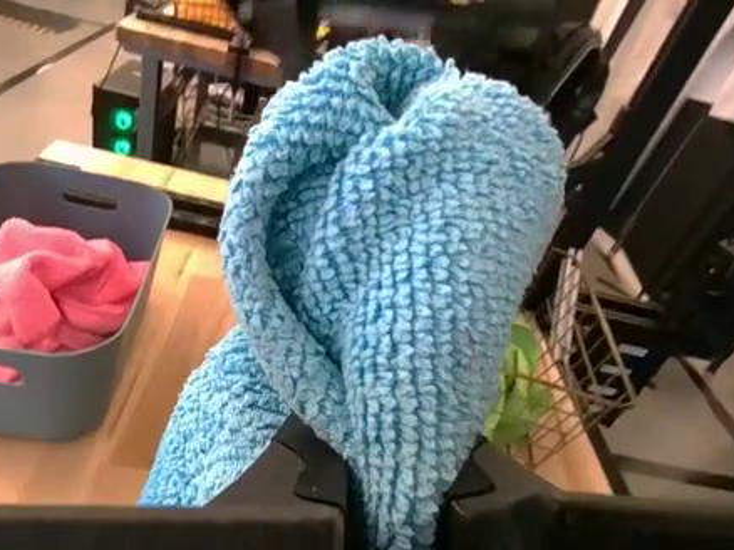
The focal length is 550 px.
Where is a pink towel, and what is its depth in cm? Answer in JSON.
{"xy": [62, 277], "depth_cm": 47.1}
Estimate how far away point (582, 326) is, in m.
0.737
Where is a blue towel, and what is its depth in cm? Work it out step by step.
Location: (398, 183)
Endpoints: (222, 263), (501, 355)
Span in pixels = sqrt((501 - 222)**2 + (355 - 263)**2) = 294 px
Actual span ~ 4.4 cm
Depth = focal length * actual span / span in pixels = 550 * 4.4 / 294 = 8.2 cm
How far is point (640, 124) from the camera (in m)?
0.635
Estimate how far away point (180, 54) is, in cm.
164.2
